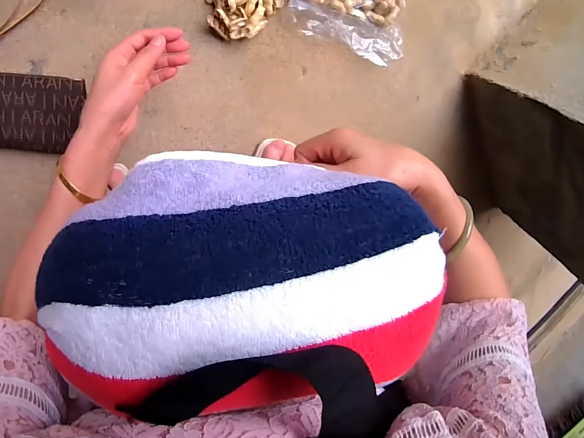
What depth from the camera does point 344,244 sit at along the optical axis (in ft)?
0.592

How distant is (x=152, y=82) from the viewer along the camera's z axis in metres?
0.357

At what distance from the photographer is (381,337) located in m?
0.176

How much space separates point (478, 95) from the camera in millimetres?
593

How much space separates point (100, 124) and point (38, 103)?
0.184 metres

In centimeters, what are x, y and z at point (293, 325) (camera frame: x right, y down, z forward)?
(0.2, 4.7, 16.5)

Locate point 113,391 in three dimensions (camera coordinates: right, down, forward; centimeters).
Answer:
(-7.5, 8.1, 14.6)

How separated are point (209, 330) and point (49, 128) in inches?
15.61

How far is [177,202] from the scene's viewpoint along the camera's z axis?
182mm

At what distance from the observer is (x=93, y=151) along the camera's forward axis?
29.4 centimetres

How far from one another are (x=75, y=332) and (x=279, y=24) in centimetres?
44.3

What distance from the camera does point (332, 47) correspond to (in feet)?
1.626

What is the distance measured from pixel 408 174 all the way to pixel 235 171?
156 mm

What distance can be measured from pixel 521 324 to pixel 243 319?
281mm

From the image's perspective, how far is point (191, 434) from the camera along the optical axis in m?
0.185

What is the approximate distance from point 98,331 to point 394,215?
5.98 inches

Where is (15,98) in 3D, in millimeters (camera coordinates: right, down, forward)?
(-339, -144, 364)

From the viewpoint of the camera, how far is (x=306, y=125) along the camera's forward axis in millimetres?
554
